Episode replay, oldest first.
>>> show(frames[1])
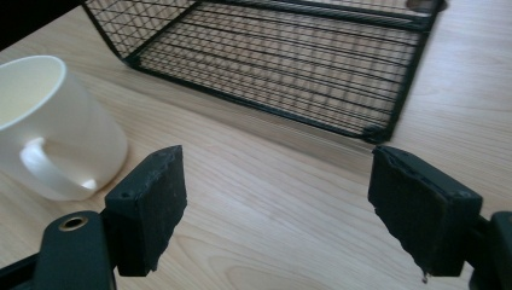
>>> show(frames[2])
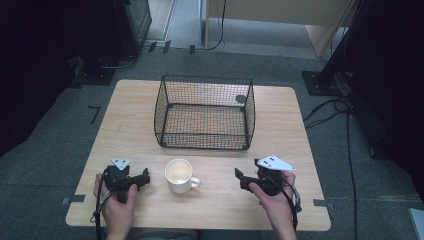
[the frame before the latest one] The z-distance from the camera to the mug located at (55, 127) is 17.2 centimetres.
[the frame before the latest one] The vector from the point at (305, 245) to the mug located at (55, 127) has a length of 18.5 centimetres.
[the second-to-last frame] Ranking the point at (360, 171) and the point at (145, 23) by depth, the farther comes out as the point at (145, 23).
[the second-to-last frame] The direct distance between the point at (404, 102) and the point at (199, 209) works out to 19.3 centimetres.
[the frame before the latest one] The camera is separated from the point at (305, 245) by 17.7 centimetres.
